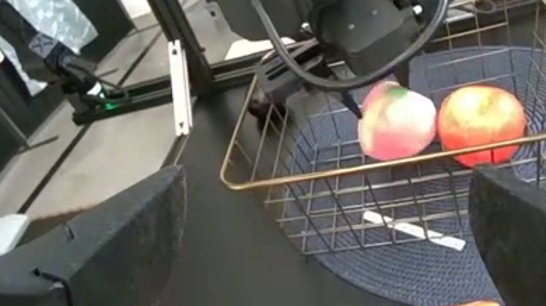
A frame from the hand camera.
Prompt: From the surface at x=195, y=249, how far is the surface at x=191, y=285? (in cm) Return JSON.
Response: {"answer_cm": 4.6}

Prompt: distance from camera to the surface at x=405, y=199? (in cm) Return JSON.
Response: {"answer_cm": 43.6}

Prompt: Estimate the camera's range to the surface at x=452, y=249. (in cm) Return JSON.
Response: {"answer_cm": 37.5}

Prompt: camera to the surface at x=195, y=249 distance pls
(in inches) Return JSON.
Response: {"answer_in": 19.4}

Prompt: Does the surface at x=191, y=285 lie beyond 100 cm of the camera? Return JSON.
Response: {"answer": false}

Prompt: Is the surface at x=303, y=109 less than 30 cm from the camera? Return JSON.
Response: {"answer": false}

